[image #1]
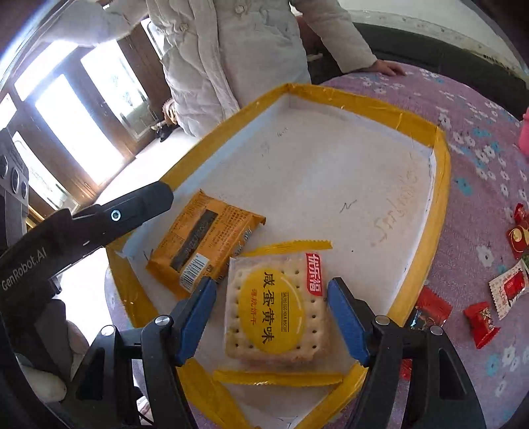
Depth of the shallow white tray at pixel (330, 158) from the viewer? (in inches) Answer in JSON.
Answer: {"answer_in": 7.8}
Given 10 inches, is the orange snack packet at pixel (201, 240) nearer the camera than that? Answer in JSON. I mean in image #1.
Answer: {"answer": true}
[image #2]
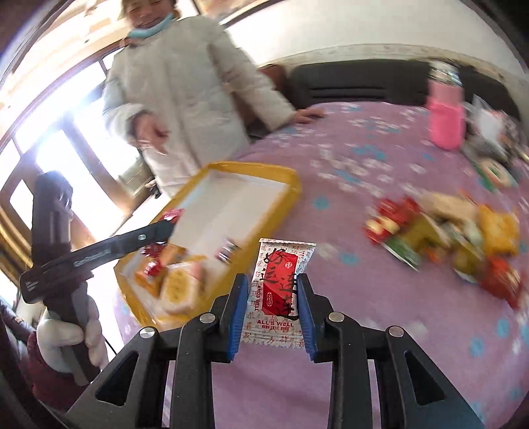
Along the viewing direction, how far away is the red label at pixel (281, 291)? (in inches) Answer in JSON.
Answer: {"answer_in": 4.2}
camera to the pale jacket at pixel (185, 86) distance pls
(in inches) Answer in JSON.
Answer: {"answer_in": 16.6}
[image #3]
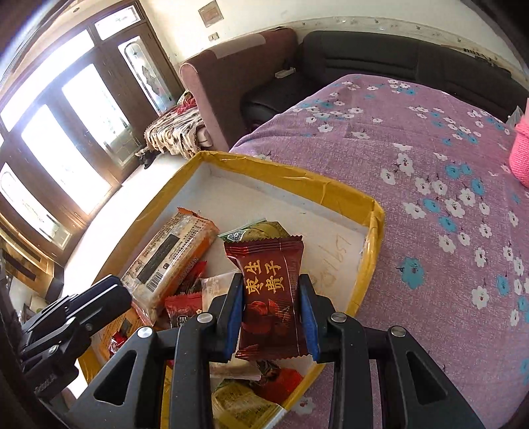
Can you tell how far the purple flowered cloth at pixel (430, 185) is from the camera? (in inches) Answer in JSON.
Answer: {"answer_in": 6.8}
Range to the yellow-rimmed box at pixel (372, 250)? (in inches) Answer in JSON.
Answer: {"answer_in": 4.9}
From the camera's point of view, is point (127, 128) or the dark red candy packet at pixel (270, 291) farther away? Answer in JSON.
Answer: {"answer": "point (127, 128)"}
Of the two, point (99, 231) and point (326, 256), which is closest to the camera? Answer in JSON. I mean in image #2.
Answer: {"answer": "point (326, 256)"}
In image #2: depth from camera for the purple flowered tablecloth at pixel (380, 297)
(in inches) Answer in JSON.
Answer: {"answer_in": 7.2}
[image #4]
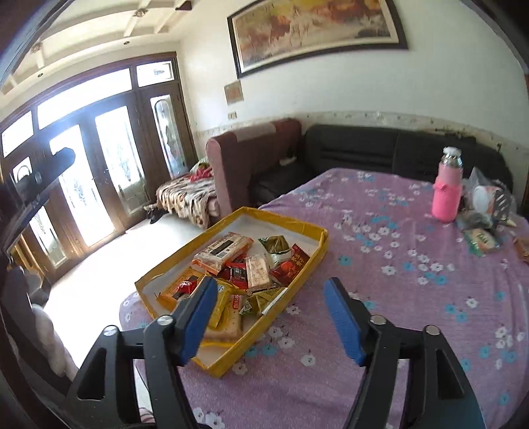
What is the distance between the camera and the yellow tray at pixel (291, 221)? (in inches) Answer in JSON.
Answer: {"answer_in": 16.8}
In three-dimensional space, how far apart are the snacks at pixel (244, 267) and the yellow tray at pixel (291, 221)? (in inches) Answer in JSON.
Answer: {"answer_in": 5.6}
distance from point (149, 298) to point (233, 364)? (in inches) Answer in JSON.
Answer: {"answer_in": 8.1}
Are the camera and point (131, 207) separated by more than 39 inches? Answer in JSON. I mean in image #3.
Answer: {"answer": true}
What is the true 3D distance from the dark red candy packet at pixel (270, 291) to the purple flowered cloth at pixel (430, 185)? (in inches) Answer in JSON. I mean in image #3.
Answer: {"answer_in": 8.2}
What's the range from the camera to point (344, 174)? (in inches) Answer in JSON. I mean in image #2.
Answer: {"answer_in": 12.9}
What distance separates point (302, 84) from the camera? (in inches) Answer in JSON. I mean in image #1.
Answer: {"answer_in": 8.9}
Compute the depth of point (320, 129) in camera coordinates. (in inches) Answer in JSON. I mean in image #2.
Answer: {"answer_in": 19.1}
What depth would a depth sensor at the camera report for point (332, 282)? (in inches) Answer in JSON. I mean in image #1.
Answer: {"answer_in": 4.4}
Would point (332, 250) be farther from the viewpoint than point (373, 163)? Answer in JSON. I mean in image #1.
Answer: {"answer": false}
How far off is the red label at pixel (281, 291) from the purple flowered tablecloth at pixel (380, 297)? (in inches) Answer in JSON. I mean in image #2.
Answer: {"answer_in": 5.5}
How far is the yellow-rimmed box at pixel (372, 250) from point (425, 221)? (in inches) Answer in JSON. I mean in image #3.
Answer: {"answer_in": 3.7}
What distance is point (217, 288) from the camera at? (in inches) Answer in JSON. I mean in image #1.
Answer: {"answer_in": 5.9}
